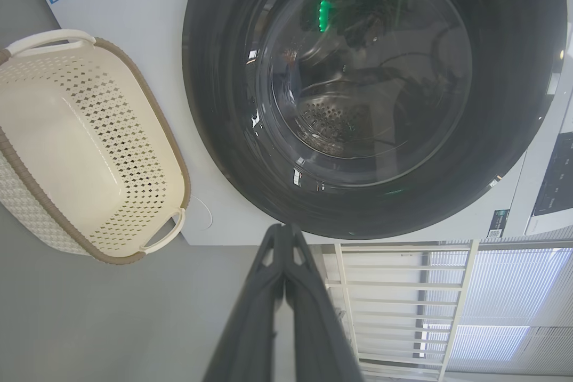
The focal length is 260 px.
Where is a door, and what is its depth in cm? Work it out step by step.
Pixel: (483, 131)
Edge pixels: (193, 119), (543, 119)
Size in the image = 543 − 193 = 350 px
Real size ≈ 45.4 cm
Depth = focal length × real size ÷ size in the image = 260 × 45.4 ÷ 350 = 33.7 cm
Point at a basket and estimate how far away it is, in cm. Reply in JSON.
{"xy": [126, 137], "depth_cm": 44.1}
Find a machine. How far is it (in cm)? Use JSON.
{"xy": [216, 211], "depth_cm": 53.2}
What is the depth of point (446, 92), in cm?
34.1
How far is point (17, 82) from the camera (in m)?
0.314
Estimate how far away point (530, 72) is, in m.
0.279
